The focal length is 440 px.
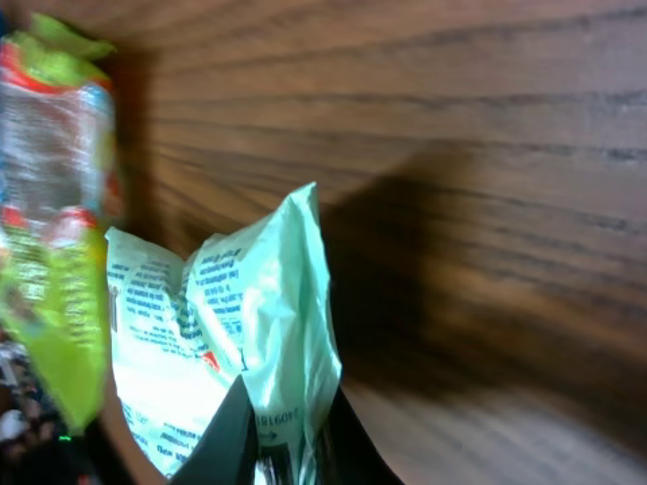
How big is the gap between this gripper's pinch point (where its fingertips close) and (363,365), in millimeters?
31

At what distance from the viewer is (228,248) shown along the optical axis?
96 millimetres

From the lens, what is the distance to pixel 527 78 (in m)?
0.071

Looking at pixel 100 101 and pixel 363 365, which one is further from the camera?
pixel 100 101

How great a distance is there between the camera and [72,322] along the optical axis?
0.187m

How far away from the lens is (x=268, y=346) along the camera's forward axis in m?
0.075

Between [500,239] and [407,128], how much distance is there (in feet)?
0.090

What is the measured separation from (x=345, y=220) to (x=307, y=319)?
3.7cm

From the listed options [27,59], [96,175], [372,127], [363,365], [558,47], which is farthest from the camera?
[96,175]

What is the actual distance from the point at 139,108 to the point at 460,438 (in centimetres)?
16.0

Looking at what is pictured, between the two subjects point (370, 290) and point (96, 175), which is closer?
point (370, 290)

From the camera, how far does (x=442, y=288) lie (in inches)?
3.68

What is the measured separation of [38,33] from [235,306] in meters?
0.195

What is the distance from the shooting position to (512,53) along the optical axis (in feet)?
0.232

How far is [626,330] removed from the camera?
0.072 metres

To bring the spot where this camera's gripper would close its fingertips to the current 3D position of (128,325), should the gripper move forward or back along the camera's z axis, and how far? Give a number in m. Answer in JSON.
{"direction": "forward", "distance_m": 0.021}

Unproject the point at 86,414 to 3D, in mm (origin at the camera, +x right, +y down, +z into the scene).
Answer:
(-96, 70, 170)

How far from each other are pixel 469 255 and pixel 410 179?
0.019 m

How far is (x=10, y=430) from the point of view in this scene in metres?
0.472

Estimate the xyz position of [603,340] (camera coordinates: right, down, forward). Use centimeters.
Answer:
(4.5, 1.6, 7.4)

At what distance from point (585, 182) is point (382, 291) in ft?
0.162

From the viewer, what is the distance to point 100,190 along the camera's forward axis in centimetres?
16.5

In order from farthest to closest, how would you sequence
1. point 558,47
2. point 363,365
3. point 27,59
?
1. point 27,59
2. point 363,365
3. point 558,47

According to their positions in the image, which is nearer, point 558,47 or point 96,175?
point 558,47

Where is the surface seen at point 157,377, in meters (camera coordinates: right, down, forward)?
(-0.043, 0.035, 0.111)

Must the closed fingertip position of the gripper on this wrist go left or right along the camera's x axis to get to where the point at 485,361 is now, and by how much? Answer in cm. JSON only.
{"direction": "right", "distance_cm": 4.1}

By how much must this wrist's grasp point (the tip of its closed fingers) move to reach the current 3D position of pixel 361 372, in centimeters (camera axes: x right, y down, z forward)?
(1.9, 0.1, 2.5)
